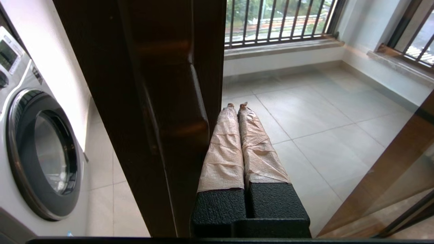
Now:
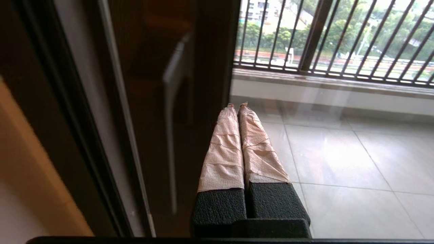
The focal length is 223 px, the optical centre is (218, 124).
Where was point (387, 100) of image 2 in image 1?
[276, 60]
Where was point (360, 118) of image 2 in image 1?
[259, 81]
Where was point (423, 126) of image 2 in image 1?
[307, 76]
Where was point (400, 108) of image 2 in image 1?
[288, 64]
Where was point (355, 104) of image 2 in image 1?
[252, 69]
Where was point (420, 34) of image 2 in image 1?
out of view
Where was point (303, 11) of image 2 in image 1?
out of view
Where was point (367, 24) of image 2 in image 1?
out of view
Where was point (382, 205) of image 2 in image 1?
[285, 154]
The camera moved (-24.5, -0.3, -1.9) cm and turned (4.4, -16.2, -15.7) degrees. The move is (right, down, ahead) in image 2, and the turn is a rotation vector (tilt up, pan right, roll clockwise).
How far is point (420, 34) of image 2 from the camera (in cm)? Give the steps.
In image 1: out of view, so can't triangulate
Estimated depth: about 199.3 cm
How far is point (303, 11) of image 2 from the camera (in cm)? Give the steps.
In image 1: out of view, so can't triangulate
Estimated depth: about 201.9 cm
